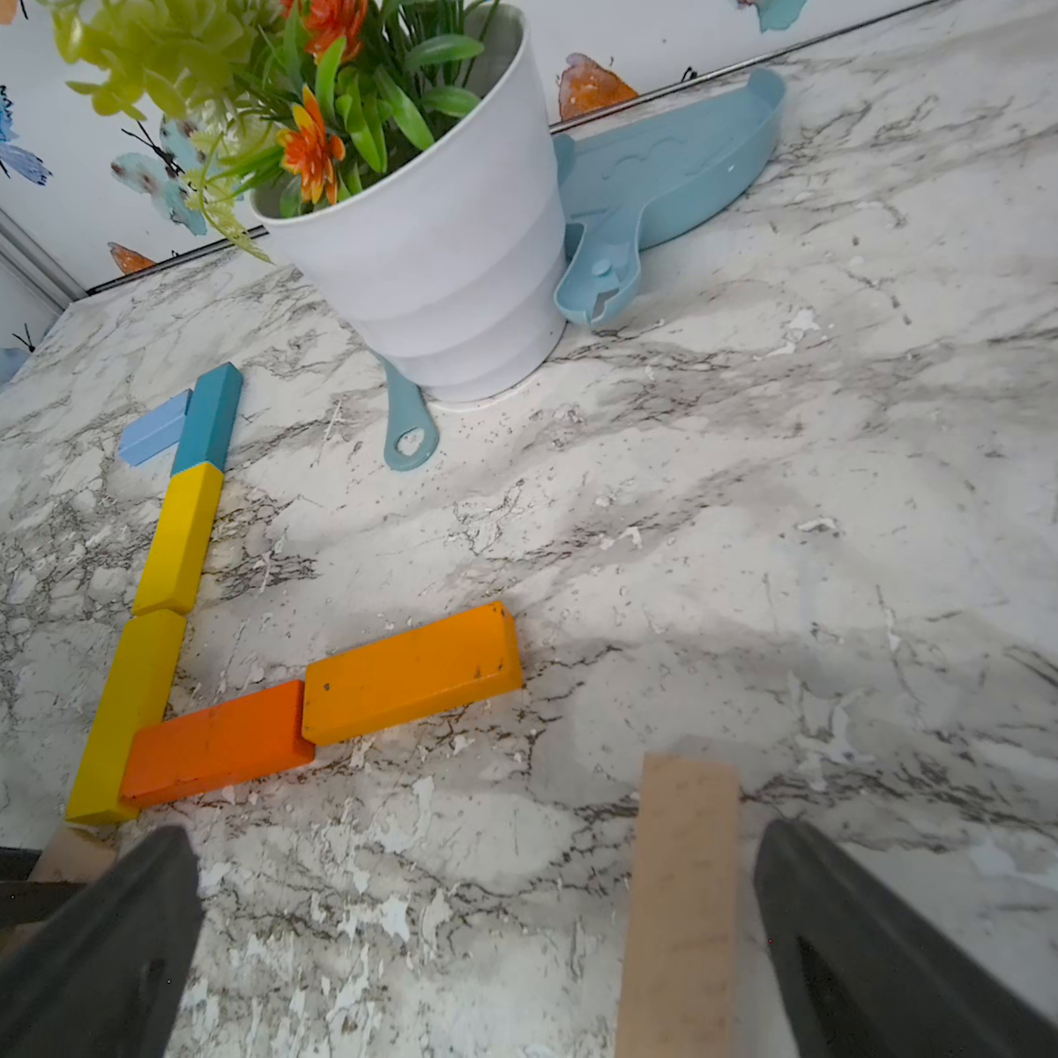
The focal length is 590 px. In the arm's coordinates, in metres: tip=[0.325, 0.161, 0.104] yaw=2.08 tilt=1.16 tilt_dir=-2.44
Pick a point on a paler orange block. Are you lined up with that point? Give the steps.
Paler orange block: pixel (410, 672)
Spot straight below the gripper: (609, 931)
Gap right in the image ~ -0.060 m
Gap up in the image ~ 0.077 m
Image right, in the arm's axes = (cos(yaw), sin(yaw)) = (cos(2.08), sin(2.08)) = (-0.487, 0.873)
Image up, in the arm's axes = (-sin(yaw), cos(yaw)) = (-0.873, -0.487)
Move = gap right * image right + gap up * image up = -0.060 * (-0.487, 0.873) + 0.077 * (-0.873, -0.487) = (-0.038, -0.090) m
Goal = tip + move = (0.325, 0.161) + (-0.038, -0.090) = (0.287, 0.071) m
Length of the move = sqrt((-0.038)**2 + (-0.090)**2) = 0.098 m
Lined up (within 0.02 m)? 0.098 >= 0.02, so no
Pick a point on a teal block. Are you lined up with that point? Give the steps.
Teal block: pixel (207, 416)
Spot straight below the gripper: (609, 931)
Gap right in the image ~ -0.219 m
Gap up in the image ~ 0.270 m
Image right, in the arm's axes = (cos(yaw), sin(yaw)) = (cos(2.08), sin(2.08)) = (-0.487, 0.873)
Image up, in the arm's axes = (-sin(yaw), cos(yaw)) = (-0.873, -0.487)
Move = gap right * image right + gap up * image up = -0.219 * (-0.487, 0.873) + 0.270 * (-0.873, -0.487) = (-0.129, -0.323) m
Goal = tip + move = (0.325, 0.161) + (-0.129, -0.323) = (0.196, -0.162) m
Length of the move = sqrt((-0.129)**2 + (-0.323)**2) = 0.348 m
Lined up (within 0.02 m)? 0.348 >= 0.02, so no
